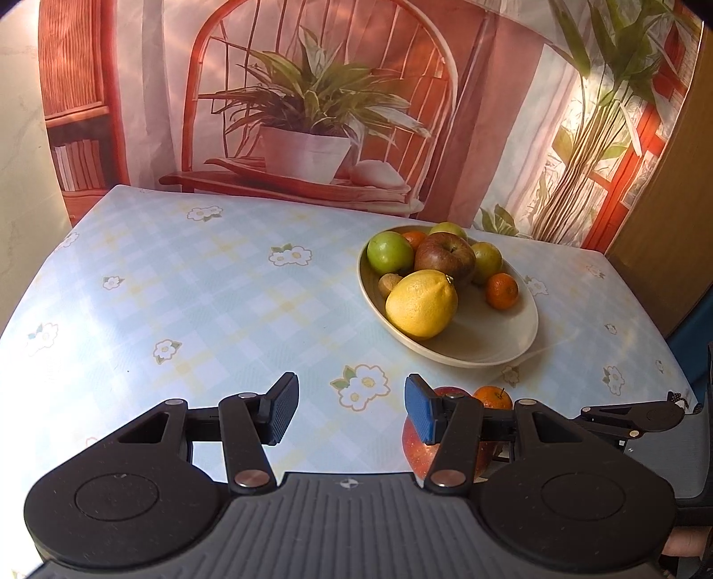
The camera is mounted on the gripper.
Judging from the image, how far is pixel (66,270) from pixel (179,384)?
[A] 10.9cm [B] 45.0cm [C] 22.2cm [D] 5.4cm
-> C
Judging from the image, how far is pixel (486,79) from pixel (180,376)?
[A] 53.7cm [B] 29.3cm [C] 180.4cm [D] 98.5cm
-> A
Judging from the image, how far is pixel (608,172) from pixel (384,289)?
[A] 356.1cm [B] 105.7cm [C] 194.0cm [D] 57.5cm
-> D
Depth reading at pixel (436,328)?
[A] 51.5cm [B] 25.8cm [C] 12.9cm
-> B
